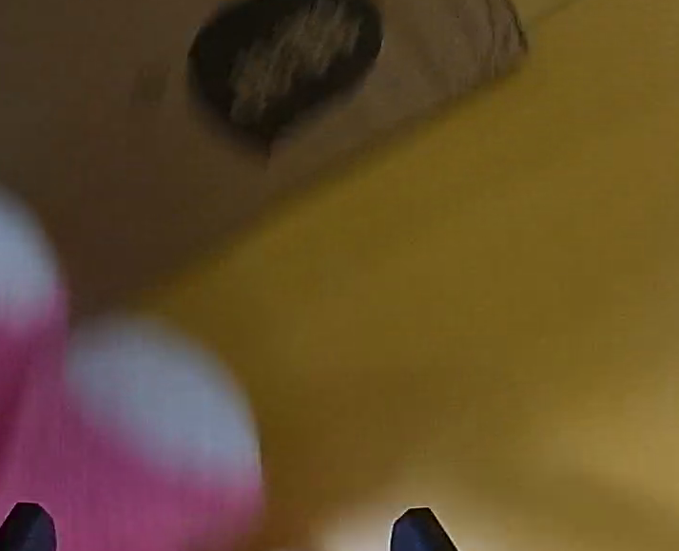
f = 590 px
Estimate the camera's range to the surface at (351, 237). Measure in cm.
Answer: Around 23.9 cm
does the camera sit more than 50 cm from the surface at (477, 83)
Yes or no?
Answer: No
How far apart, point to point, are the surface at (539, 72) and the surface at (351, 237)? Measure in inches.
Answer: Around 4.1 in
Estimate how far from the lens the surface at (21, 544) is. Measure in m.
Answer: Around 0.089 m
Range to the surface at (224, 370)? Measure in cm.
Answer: Around 25.2 cm
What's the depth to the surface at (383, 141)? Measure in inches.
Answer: Around 9.6 in
